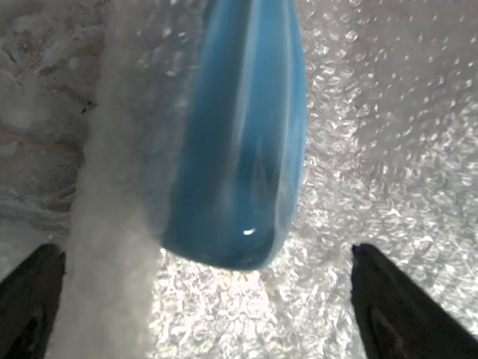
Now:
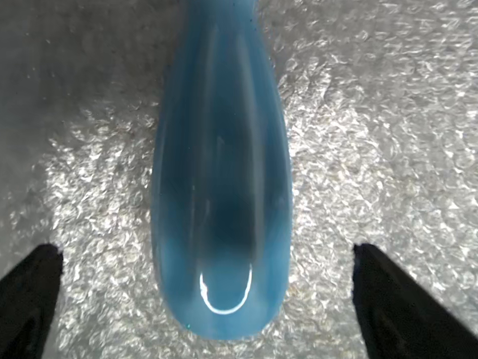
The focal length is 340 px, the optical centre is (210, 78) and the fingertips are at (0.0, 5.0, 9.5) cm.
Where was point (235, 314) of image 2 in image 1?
[253, 237]
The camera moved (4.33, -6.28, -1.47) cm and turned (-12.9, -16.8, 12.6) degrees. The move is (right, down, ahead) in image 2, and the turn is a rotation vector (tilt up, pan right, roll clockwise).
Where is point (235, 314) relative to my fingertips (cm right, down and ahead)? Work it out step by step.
In image 1: (253, 237)
Lens distortion: small
Without the rotation = (253, 237) rotated by (12.9, 16.8, -12.6) degrees = (381, 138)
Parallax in y = 138 − 314 = -176 px
Pixels from centre = 138 − 78 = 60 px
Depth = (focal length × move down − pixels from centre × move ahead) / parallax = (340 × (-6.28) − 60 × (-1.47)) / (-176) = (-2135.2 − (-88.2)) / (-176) = -2047 / (-176) = 11.6 cm
Right of the camera ≈ 0.8 cm
Down from the camera ≈ 7.5 cm
From the fingertips = (right, down, depth) − fingertips = (0.8, 7.5, 11.6) − (0.0, 5.0, 9.5) = (0.8, 2.5, 2.1) cm
Between the fingers? no
